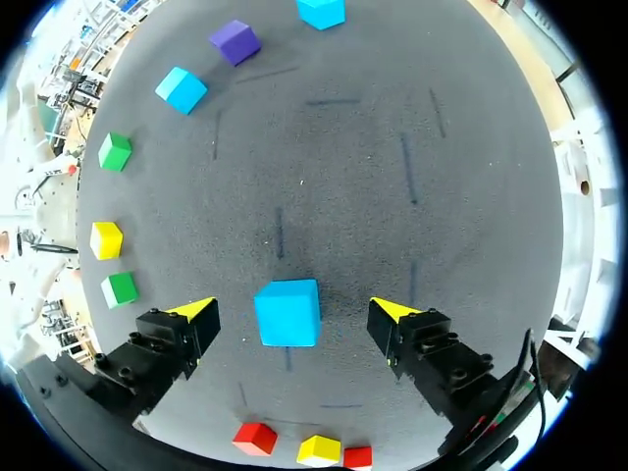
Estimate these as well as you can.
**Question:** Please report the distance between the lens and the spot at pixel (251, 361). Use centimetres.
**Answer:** 13.3 cm

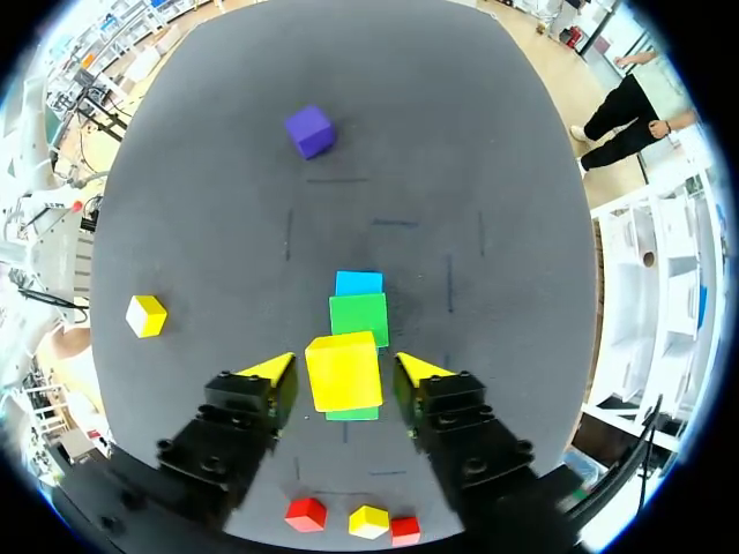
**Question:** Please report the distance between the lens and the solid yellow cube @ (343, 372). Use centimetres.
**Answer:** 9.6 cm

